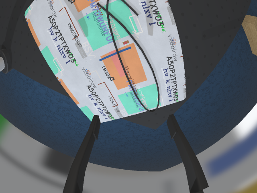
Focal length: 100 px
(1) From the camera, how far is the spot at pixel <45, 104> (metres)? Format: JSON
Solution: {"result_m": 1.554}
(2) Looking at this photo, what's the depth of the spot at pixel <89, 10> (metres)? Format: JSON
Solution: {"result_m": 0.137}
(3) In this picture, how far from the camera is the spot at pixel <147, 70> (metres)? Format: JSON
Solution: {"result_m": 0.214}
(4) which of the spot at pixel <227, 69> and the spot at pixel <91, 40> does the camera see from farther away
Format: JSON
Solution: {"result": "spot at pixel <227, 69>"}
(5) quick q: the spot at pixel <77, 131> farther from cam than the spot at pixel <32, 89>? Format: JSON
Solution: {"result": true}
